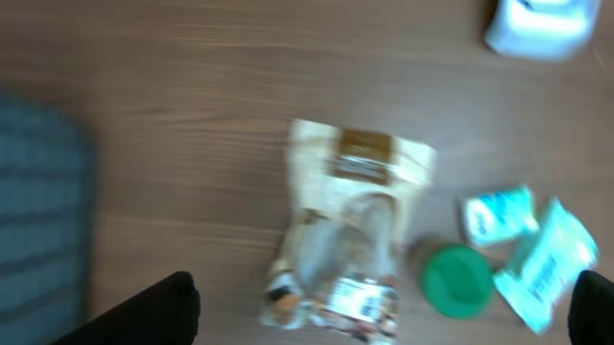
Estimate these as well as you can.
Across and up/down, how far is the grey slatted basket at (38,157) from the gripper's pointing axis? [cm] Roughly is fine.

left by 27 centimeters; down by 7 centimeters

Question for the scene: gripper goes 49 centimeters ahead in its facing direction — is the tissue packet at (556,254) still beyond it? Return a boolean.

false

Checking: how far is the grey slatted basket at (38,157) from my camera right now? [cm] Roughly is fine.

32 centimeters

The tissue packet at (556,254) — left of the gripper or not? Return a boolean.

false

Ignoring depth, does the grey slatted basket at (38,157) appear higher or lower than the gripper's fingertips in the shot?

higher

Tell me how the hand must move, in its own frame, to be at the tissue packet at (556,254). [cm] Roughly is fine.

right by 21 centimeters; down by 20 centimeters; forward by 26 centimeters

